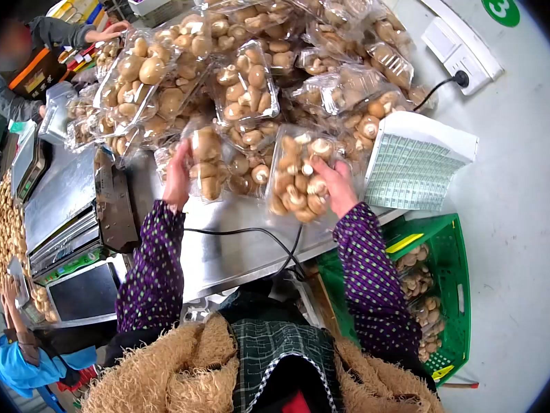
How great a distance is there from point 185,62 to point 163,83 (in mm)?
71

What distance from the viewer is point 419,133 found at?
1.126 feet

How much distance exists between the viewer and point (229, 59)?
0.360 meters

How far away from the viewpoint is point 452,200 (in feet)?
1.484

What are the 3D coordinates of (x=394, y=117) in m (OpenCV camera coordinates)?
(0.236, -0.177, 0.341)

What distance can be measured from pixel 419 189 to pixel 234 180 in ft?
1.607

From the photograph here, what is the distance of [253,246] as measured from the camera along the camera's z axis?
1.707 ft

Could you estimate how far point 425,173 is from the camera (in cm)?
44.1

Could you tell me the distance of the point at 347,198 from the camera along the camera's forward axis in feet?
1.183

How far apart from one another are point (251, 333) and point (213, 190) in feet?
0.869

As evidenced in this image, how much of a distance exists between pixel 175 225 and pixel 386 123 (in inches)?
17.65

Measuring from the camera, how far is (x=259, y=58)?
34.1 cm

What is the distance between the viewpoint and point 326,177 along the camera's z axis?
1.184 ft

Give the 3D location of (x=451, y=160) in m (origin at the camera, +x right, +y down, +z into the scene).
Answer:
(0.435, -0.117, 0.377)

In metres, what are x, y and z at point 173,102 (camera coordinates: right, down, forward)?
(-0.218, -0.226, 0.378)

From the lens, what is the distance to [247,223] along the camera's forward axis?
50.7cm

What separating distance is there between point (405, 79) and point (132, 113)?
1.752 feet
